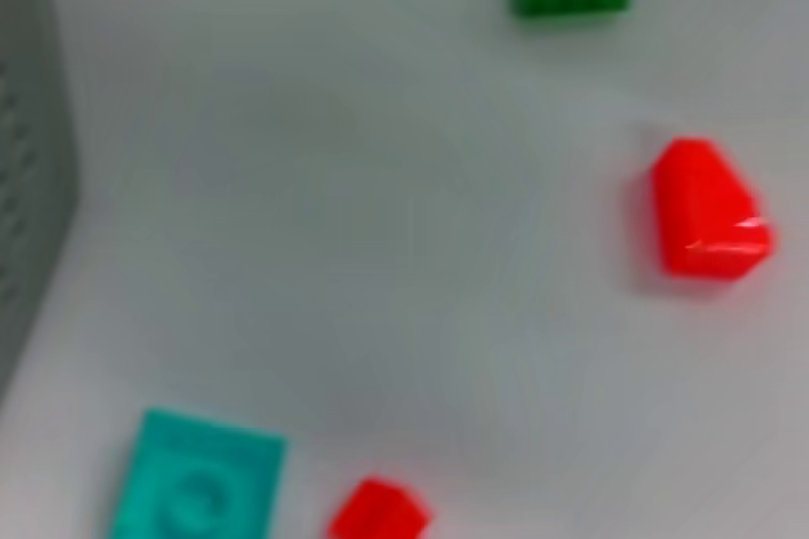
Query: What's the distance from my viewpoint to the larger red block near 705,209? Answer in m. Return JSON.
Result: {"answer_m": 0.265}
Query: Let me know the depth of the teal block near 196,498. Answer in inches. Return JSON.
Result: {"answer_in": 9.2}
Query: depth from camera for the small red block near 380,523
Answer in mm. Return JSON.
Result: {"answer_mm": 228}
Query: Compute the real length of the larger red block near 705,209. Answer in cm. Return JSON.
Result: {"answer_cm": 3.5}
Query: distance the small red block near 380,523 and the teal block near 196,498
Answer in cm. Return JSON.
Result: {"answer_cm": 3.9}
